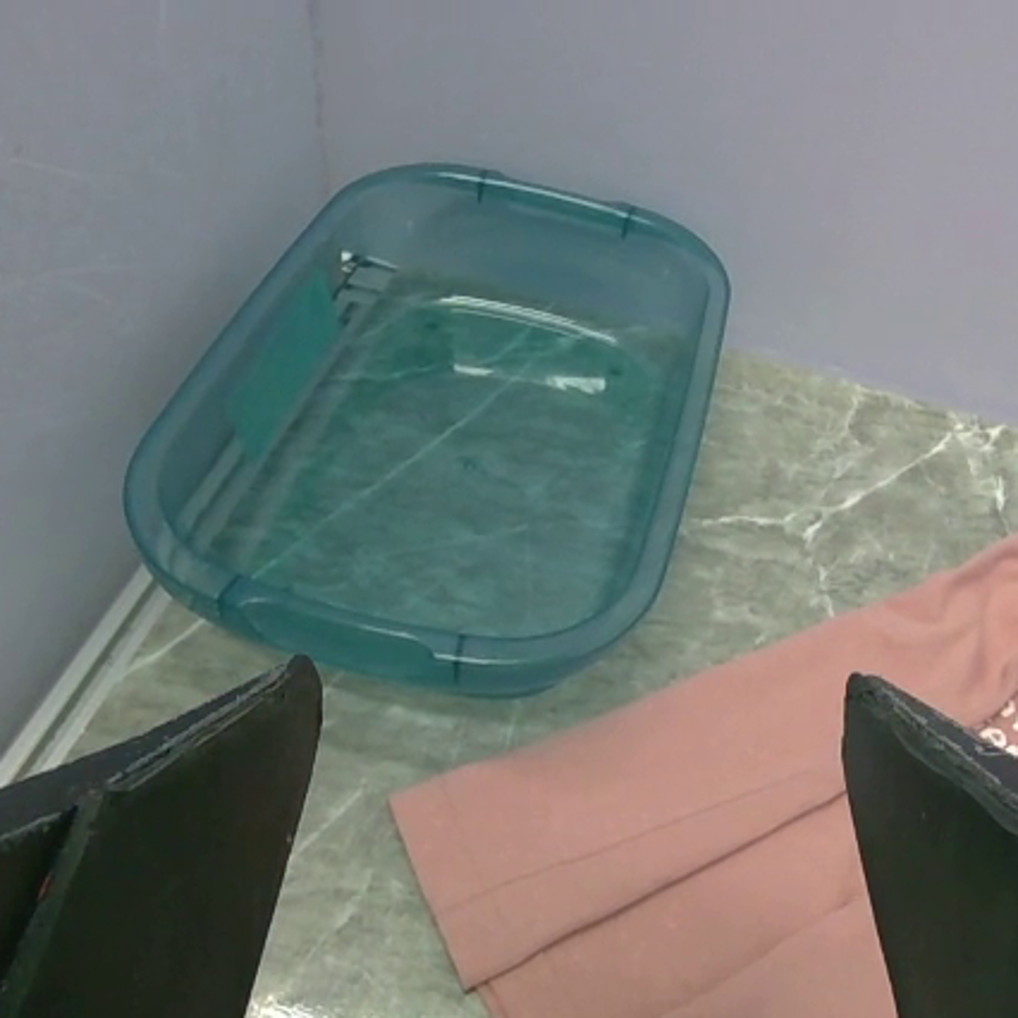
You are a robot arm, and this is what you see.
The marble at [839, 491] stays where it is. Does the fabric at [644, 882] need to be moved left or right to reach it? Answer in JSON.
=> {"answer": "right"}
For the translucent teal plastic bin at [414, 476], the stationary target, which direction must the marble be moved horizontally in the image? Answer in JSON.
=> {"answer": "left"}
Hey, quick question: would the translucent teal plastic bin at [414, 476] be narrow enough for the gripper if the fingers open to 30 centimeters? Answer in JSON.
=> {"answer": true}
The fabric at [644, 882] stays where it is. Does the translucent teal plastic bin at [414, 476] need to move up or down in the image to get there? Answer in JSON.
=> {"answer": "down"}
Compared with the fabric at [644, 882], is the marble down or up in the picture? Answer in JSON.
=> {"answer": "up"}
